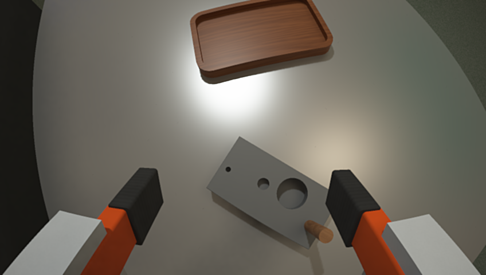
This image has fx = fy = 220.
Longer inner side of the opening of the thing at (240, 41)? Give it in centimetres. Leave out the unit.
17.7

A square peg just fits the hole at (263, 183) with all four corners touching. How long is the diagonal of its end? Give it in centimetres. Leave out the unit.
1.3

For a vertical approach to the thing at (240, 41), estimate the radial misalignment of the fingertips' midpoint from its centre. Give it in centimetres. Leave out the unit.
22.3

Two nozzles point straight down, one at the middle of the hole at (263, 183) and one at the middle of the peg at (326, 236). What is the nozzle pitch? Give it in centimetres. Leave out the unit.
6.8

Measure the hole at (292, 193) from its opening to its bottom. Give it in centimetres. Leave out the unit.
1.8

